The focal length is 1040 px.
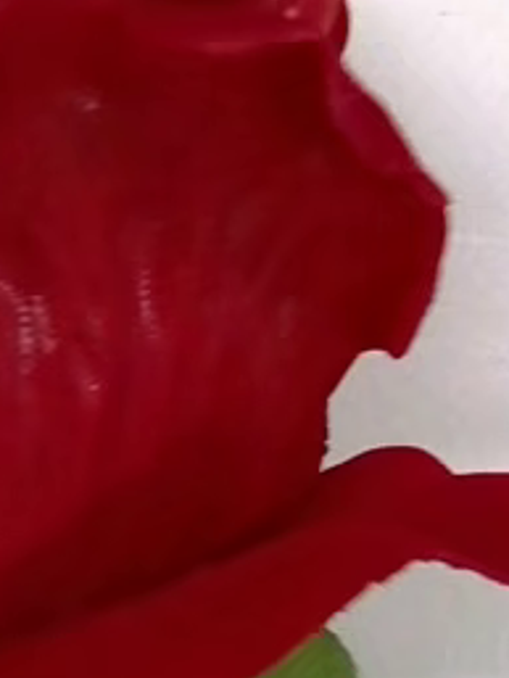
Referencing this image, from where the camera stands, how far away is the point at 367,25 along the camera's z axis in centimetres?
11.4

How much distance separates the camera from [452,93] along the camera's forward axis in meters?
0.12

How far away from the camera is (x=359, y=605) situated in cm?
11.4

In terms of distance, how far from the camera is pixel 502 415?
0.12 m

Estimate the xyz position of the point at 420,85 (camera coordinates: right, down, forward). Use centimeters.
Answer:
(1.7, -2.6, 11.4)

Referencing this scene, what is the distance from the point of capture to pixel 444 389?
11.4 centimetres

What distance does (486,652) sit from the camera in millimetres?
114

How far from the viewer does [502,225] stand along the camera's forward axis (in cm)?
11.5

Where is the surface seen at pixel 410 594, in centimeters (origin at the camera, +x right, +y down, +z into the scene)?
(1.7, 2.8, 11.4)

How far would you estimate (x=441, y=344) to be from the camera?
0.11 metres

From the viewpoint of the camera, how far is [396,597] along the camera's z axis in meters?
0.11
